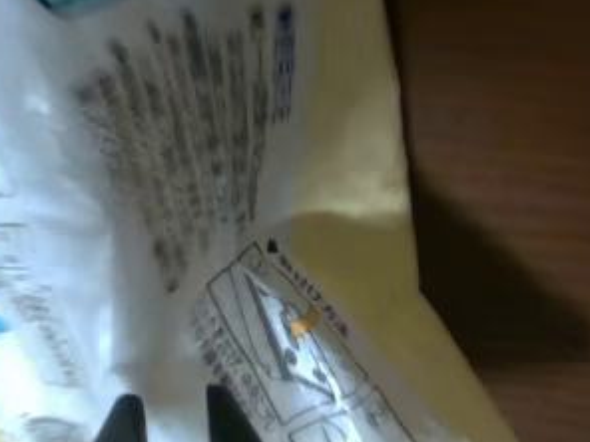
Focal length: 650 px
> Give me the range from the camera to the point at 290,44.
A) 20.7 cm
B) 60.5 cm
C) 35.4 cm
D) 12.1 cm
D
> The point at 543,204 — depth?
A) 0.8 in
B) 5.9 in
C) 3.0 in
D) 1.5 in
B
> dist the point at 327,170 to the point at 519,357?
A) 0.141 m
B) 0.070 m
B
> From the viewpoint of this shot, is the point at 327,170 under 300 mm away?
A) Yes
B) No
A
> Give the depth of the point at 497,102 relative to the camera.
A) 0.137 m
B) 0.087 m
A
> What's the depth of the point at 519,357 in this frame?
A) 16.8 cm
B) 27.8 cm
A
